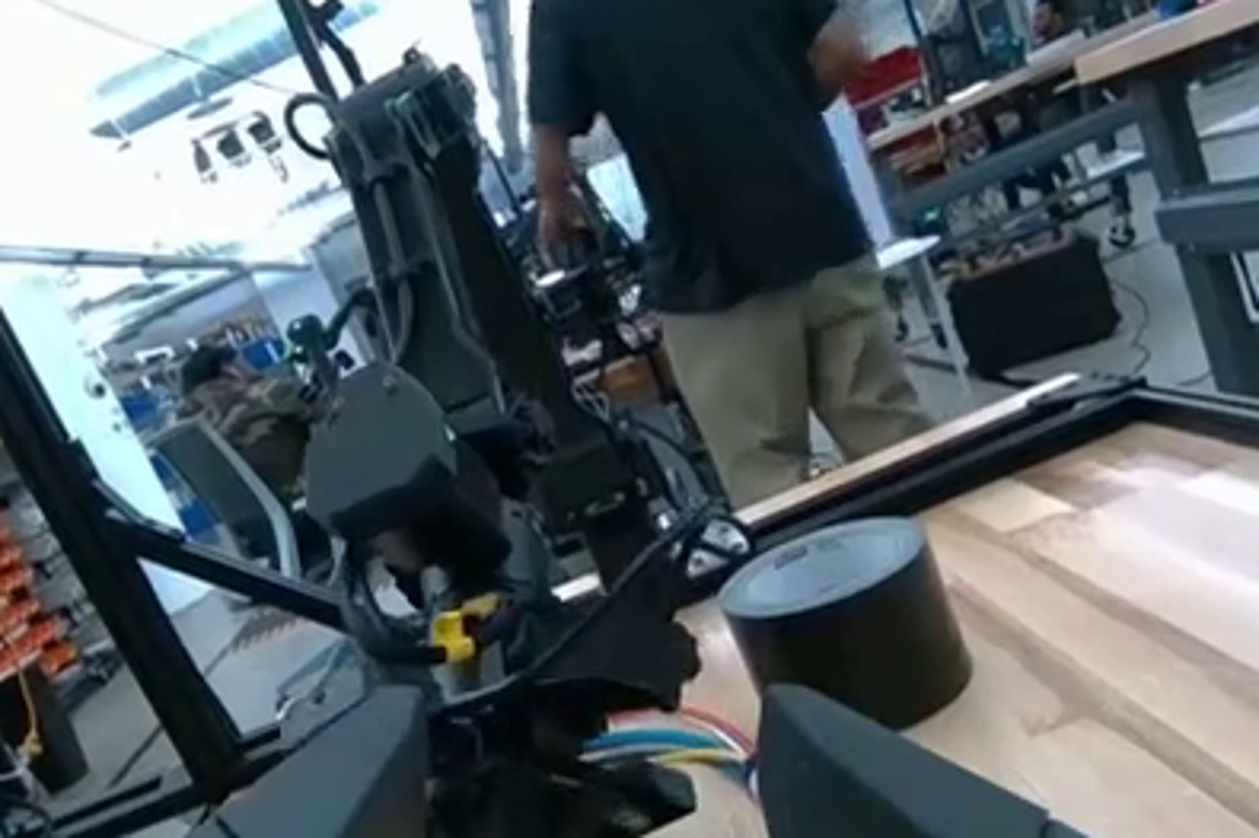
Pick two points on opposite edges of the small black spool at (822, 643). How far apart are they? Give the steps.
Physical span ≈ 9.6 cm
Endpoints: (751, 669), (946, 599)
Span in the image = sqrt((946 - 751)^2 + (669 - 599)^2) = 207 px
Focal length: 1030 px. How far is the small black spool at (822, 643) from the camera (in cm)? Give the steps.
Depth = focal length * physical span / span in the image = 1030 * 9.6 / 207 = 47.8 cm
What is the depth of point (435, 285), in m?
0.518
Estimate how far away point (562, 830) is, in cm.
39.1
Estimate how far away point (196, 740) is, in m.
0.802
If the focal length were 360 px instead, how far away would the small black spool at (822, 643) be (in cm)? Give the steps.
Depth = focal length * physical span / span in the image = 360 * 9.6 / 207 = 16.7 cm
